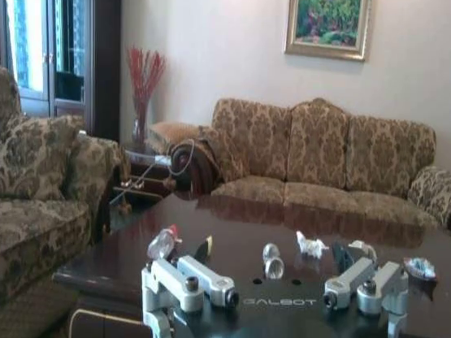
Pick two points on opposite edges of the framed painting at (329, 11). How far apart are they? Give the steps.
Real span ≈ 77.6 cm
Edges: (289, 7), (368, 15)
Span in pixels = √((368 - 289)² + (15 - 7)²) = 79 px
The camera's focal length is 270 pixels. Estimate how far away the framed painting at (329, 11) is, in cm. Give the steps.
Depth = focal length · real span / span in pixels = 270 · 77.6 / 79 = 265.2 cm
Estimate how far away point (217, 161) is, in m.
2.074
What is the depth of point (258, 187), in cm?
201.0
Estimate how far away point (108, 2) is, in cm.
265.7
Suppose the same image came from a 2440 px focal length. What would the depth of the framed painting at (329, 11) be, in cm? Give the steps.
Depth = focal length · real span / span in pixels = 2440 · 77.6 / 79 = 2396.8 cm
